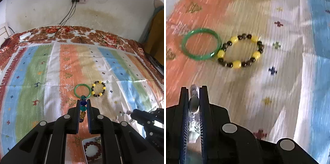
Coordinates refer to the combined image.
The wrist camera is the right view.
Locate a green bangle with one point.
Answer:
(201, 44)

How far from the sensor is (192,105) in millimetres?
120

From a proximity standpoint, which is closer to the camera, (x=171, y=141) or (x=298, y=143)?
(x=171, y=141)

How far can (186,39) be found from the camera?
0.323m

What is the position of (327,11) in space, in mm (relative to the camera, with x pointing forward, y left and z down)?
(442, -226, -173)

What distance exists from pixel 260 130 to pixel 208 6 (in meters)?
0.284

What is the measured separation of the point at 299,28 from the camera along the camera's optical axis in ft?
1.263

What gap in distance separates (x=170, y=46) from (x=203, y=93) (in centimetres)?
23.7

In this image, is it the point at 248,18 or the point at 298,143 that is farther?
the point at 248,18

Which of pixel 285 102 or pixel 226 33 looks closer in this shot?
pixel 285 102

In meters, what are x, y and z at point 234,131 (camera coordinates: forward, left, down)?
(0.083, 0.005, 0.023)

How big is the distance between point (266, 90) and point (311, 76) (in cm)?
9.2

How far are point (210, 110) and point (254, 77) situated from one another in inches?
8.32

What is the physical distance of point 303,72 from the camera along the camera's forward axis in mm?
324

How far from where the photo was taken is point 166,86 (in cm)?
27.0

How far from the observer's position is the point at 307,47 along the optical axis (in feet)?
1.166

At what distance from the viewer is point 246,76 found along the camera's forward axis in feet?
1.001

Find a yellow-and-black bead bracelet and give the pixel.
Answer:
[241,51]

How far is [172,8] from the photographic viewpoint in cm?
35.8
